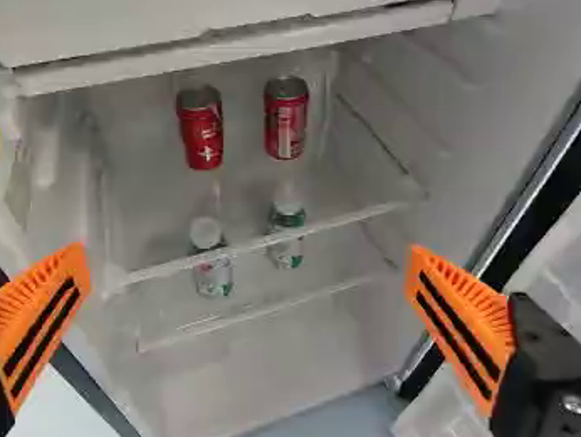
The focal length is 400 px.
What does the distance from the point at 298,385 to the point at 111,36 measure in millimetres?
670

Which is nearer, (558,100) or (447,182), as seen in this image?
(558,100)

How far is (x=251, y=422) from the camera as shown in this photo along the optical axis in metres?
0.711

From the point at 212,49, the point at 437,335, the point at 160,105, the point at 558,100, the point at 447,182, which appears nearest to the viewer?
the point at 437,335

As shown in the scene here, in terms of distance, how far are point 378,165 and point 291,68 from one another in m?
0.207

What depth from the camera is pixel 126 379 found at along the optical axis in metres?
0.455

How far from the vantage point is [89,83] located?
26.0 centimetres

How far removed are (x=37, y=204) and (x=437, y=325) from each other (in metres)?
0.267

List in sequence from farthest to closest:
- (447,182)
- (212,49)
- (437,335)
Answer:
(447,182) > (212,49) > (437,335)

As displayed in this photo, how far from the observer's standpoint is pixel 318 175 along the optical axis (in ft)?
2.530

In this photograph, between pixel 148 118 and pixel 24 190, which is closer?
pixel 24 190

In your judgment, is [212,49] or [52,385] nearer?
[212,49]

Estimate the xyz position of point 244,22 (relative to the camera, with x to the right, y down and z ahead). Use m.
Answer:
(-0.032, -0.135, 0.261)

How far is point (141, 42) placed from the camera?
0.243 m

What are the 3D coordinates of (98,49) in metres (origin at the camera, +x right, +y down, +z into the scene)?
(-0.123, -0.107, 0.235)

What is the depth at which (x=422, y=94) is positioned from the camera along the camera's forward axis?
1.526ft

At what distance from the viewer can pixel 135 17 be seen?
228 mm

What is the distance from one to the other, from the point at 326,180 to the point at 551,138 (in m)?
0.436

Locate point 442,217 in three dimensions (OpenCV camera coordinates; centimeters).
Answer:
(18.3, -0.3, 50.9)

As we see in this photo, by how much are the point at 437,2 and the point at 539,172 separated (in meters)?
0.181

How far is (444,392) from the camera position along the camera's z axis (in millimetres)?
559

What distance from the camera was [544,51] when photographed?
1.047 feet

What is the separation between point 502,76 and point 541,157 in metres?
0.079
